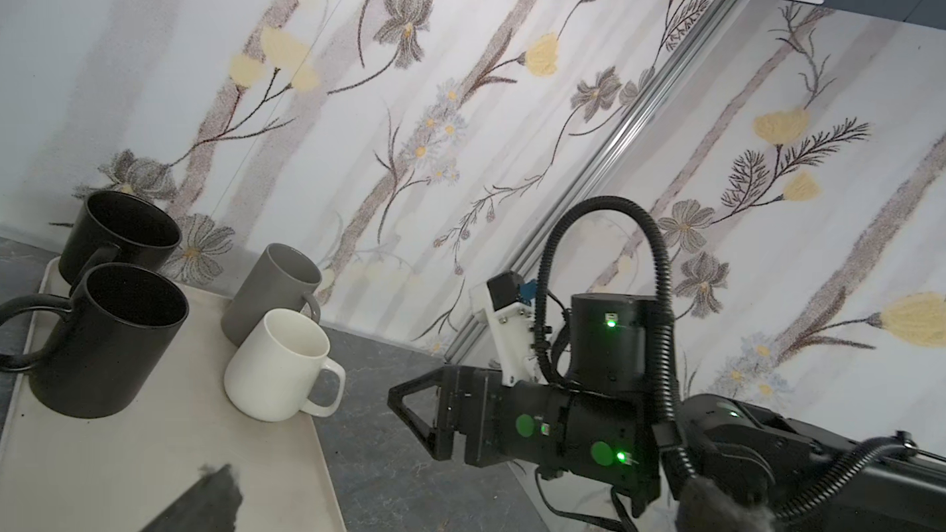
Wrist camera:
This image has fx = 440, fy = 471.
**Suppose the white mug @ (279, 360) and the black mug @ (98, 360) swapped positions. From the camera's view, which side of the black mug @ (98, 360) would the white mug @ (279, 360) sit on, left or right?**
left

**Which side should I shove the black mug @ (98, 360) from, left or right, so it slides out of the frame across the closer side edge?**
right

